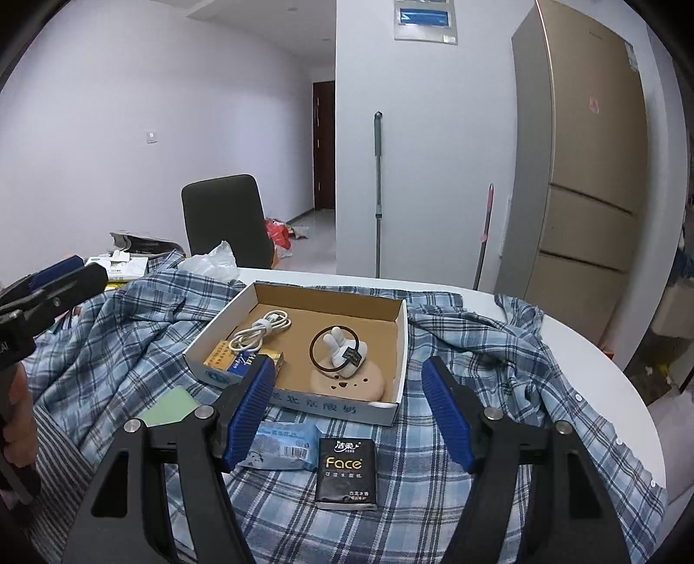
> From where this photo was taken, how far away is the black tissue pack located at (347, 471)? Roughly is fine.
7 inches
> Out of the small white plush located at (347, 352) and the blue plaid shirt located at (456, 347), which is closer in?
The small white plush
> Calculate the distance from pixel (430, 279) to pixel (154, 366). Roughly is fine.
56 inches
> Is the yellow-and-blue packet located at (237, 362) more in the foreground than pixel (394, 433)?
Nope
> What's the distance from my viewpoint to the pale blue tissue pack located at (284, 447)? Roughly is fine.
7 inches
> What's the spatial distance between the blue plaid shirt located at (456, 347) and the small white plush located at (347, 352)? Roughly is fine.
6 inches
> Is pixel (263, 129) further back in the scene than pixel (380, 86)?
Yep
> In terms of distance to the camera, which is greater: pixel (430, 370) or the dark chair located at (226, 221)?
The dark chair located at (226, 221)
